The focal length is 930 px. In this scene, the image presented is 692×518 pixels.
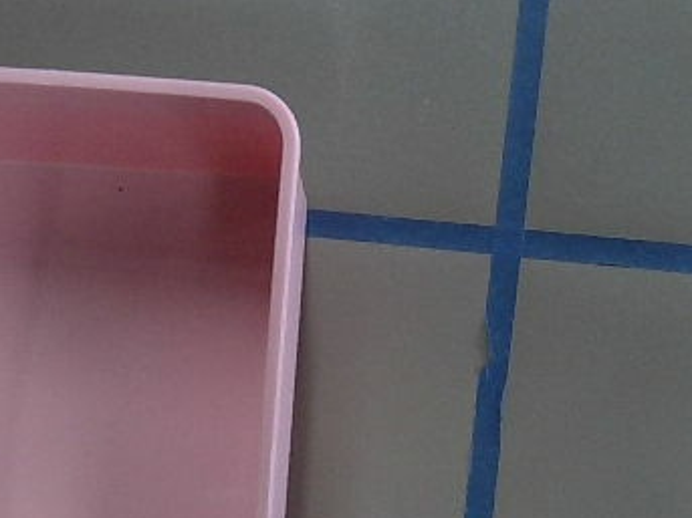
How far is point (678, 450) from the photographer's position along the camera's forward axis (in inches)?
13.07

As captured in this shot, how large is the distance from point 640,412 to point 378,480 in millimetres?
97

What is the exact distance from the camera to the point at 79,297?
344mm

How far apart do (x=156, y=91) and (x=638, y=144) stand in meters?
0.180

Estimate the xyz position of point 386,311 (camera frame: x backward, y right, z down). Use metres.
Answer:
(-0.340, 0.015, 0.019)

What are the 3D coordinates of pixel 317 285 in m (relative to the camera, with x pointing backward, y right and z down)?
(-0.342, -0.010, 0.010)

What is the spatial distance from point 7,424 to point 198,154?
127mm

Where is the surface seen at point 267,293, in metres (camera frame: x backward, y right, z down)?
(-0.340, -0.029, 0.013)

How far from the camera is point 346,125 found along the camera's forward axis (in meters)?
0.344

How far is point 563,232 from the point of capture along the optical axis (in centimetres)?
33.7

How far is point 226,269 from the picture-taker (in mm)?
342

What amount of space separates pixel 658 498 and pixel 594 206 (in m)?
0.107

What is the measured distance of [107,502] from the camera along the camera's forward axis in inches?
13.41

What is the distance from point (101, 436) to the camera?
1.121 ft

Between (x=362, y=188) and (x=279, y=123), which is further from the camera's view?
(x=362, y=188)

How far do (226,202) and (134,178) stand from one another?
36 mm

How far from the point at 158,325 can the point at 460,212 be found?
0.118 meters

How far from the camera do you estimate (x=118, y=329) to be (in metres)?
0.343

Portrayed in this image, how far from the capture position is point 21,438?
34.4cm

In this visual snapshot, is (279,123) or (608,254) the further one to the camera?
(608,254)
